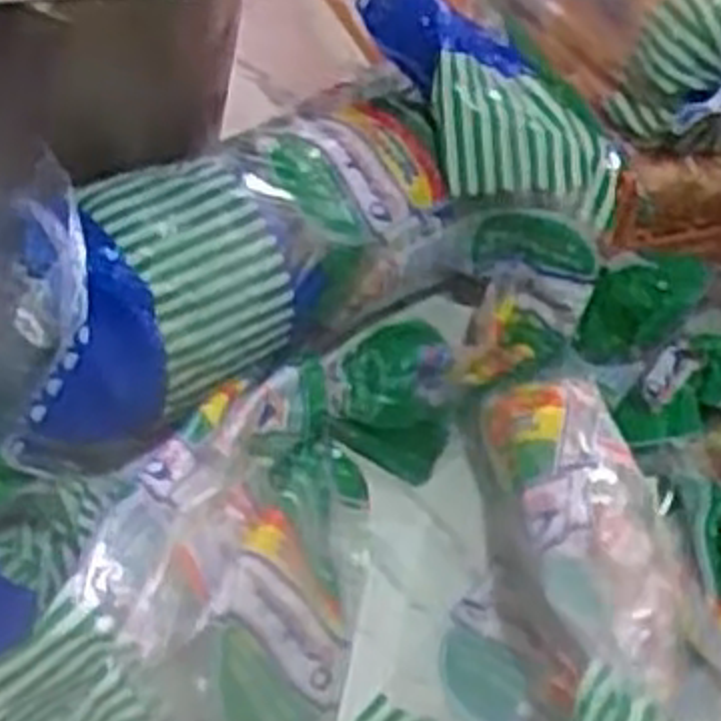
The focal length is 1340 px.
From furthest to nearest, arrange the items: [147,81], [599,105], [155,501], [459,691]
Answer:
1. [599,105]
2. [147,81]
3. [459,691]
4. [155,501]

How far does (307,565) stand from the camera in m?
0.673

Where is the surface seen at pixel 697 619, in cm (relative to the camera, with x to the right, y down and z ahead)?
(17.7, 13.6, 74.7)

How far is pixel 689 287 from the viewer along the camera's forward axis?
81.5 cm

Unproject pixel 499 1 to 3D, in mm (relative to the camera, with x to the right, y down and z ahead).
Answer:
(95, -246, 912)

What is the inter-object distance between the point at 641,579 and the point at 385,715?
147 mm

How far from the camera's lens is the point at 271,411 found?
0.714 metres

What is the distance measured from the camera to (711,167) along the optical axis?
862 mm

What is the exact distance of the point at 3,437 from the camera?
67.5 centimetres

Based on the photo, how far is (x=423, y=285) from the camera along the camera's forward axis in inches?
33.26

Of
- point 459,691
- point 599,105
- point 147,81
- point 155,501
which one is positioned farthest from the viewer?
point 599,105

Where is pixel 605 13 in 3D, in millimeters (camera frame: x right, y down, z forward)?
(153, -218, 842)

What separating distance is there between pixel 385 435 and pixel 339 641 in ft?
0.495

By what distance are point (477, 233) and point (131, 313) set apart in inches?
9.37

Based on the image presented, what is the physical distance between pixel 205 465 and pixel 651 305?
31.2cm

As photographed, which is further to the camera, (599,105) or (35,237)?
(599,105)

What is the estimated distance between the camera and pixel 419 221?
2.616 ft

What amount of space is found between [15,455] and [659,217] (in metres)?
0.438

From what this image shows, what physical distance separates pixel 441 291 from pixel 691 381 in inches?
6.68

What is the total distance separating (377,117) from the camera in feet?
2.672

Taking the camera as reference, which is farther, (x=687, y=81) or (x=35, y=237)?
(x=687, y=81)

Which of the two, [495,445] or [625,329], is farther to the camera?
[625,329]

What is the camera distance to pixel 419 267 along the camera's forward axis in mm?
815
